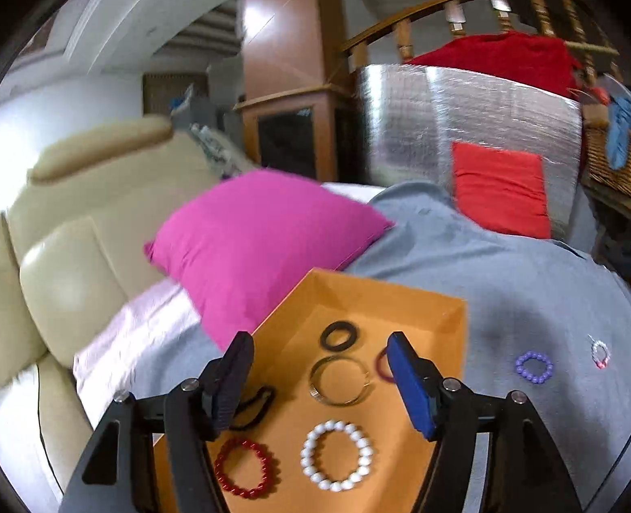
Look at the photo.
is the camera less than 20 cm away from pixel [143, 355]
Write 1 for yes and 0 for no.
0
Is pixel [254, 115] or pixel [210, 375] the nearer one?
pixel [210, 375]
Is pixel [322, 170] at a shallower depth than pixel [418, 277]? Write 1 for yes and 0 for no.
0
Let me know the depth of pixel [165, 200].
53.7 cm
Where along the depth axis is pixel [389, 63], counting from the camera?
84.2 cm
In the actual world, pixel [389, 63] is how far from pixel [322, 170]?
63.7 cm
What's the straight distance from pixel [254, 115] over to pixel [210, 375]?
110.2 cm
